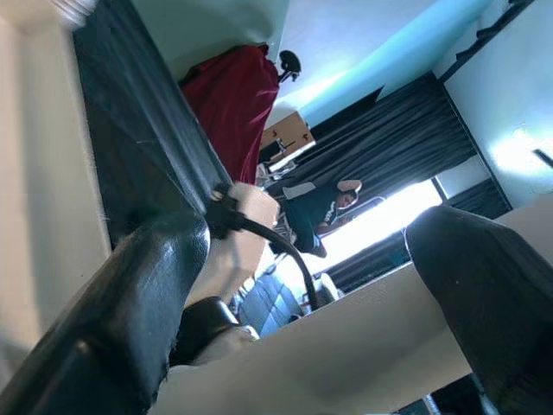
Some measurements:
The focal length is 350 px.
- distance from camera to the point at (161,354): 7.3 cm.
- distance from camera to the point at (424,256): 9.6 cm.
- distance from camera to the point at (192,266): 9.1 cm.
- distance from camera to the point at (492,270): 6.8 cm.
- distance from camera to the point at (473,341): 7.6 cm.
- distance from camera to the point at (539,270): 6.4 cm.
